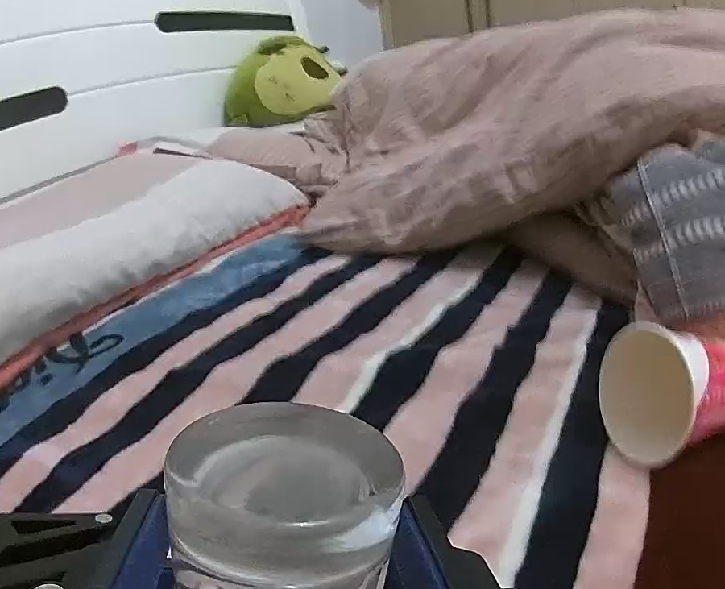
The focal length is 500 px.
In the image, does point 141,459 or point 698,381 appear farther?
point 141,459

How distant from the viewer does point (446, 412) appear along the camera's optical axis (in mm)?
319

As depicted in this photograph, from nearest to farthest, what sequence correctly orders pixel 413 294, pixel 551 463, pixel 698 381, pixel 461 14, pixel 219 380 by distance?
pixel 698 381, pixel 551 463, pixel 219 380, pixel 413 294, pixel 461 14

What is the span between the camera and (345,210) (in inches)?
23.39

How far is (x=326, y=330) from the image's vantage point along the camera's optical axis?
42.4 cm

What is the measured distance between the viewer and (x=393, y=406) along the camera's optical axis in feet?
1.067

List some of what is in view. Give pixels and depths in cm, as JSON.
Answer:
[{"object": "bed", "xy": [437, 343], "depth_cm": 40.4}]

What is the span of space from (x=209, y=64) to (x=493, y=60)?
28.83 inches

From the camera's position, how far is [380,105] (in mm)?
755

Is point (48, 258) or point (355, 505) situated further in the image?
point (48, 258)

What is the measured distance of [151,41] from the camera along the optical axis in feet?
3.032

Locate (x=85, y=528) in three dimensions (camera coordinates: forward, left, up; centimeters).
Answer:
(13.7, 9.5, -8.0)

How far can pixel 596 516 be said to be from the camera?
0.231m

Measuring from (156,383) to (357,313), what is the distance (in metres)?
0.191

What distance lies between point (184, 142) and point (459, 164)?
52.3 centimetres

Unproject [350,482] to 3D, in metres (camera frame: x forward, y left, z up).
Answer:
(0.104, 0.002, -0.041)

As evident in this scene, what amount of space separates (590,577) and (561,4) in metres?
2.076

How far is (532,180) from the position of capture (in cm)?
49.6
